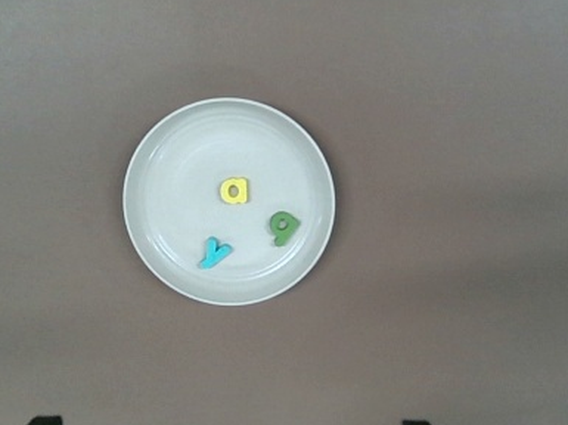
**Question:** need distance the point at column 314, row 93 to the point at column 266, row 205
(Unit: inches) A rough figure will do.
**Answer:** A straight line from the point at column 314, row 93 to the point at column 266, row 205 would be 5 inches long.

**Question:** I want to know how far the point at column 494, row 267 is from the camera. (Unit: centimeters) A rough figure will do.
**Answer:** The camera sees the point at column 494, row 267 at a depth of 58 centimeters.

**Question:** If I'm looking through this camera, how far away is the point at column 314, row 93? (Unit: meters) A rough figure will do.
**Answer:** Measured from the camera, the point at column 314, row 93 is 0.54 meters away.

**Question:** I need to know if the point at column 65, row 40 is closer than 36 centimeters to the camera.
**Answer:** No

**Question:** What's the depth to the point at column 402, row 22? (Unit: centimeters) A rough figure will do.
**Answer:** The range from the camera to the point at column 402, row 22 is 52 centimeters.

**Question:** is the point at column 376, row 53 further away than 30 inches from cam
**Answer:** No

